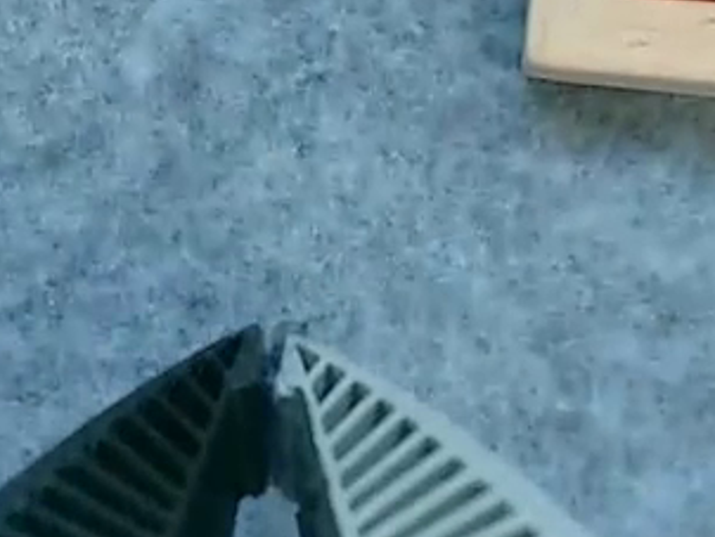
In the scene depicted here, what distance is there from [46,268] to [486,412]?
0.06m

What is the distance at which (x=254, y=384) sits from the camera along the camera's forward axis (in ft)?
0.39

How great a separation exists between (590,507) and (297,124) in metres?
0.06

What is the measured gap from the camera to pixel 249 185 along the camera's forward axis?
0.439 ft

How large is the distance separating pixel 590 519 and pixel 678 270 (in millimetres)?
31

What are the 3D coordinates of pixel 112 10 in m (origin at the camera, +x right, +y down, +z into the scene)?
(-0.032, -0.033, 0.135)

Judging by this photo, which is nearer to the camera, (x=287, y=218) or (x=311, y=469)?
(x=311, y=469)

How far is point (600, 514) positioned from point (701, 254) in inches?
1.29

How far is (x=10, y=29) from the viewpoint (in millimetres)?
137

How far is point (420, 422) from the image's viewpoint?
0.11 m

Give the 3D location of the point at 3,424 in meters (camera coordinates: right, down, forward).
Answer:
(-0.046, 0.020, 0.138)

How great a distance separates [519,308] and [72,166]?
0.195ft

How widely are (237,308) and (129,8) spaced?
1.63 inches

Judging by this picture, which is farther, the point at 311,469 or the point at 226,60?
the point at 226,60

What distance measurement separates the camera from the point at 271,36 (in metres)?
0.13

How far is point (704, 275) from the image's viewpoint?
0.13 metres

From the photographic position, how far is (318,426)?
0.359 feet

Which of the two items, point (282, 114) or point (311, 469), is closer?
point (311, 469)

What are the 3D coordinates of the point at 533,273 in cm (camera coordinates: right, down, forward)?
(2.1, 0.1, 13.0)

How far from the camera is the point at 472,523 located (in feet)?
0.31

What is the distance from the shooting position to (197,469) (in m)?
0.10
